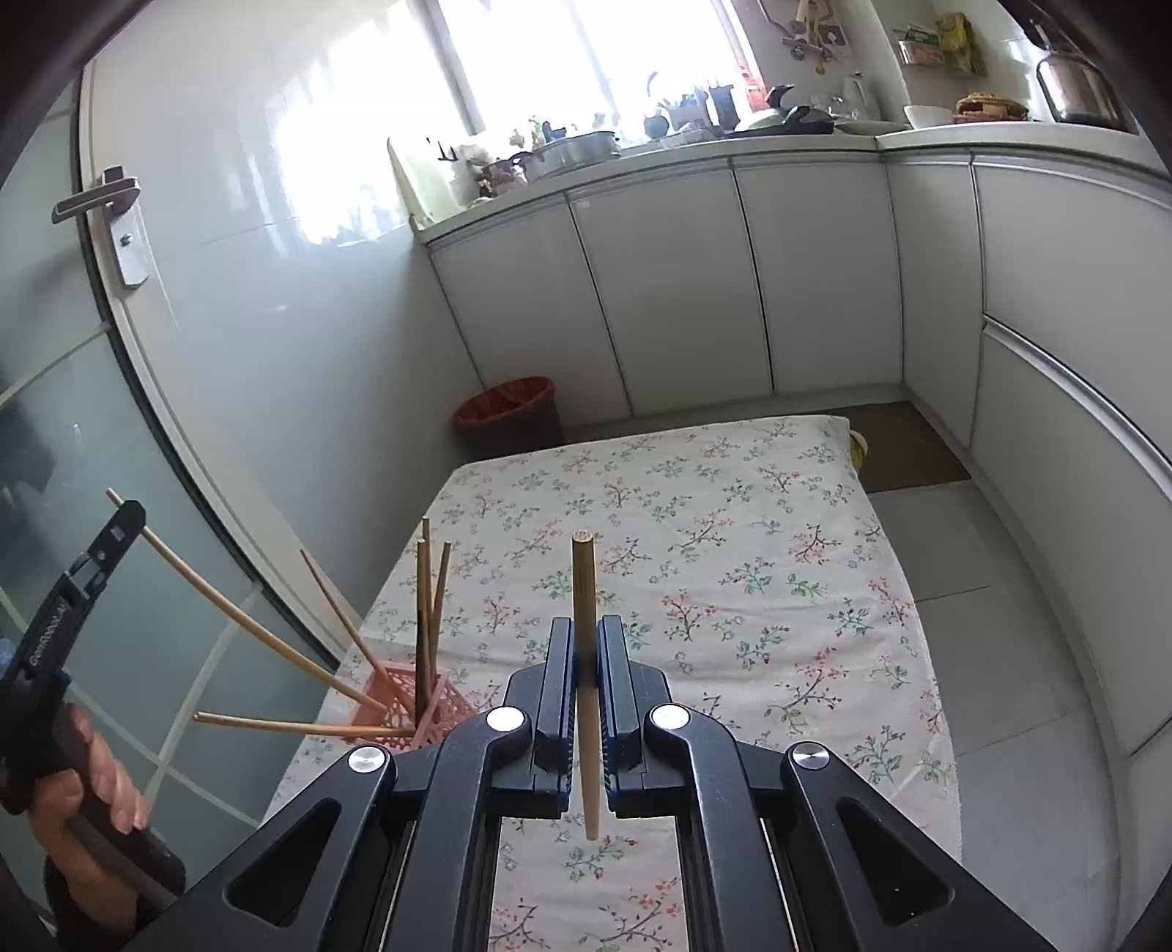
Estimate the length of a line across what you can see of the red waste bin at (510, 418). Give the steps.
Real span ≈ 24.8 cm
Opposite edges: (454, 428), (557, 409)
Span in the image = √((557 − 454)² + (428 − 409)²) = 105 px
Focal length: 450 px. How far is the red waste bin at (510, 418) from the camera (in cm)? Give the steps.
Depth = focal length × real span ÷ span in the image = 450 × 24.8 ÷ 105 = 106.3 cm
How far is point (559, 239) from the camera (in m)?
0.946
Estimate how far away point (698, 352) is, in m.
1.084
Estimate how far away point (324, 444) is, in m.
0.679
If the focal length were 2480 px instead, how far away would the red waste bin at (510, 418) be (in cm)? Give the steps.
Depth = focal length × real span ÷ span in the image = 2480 × 24.8 ÷ 105 = 585.8 cm
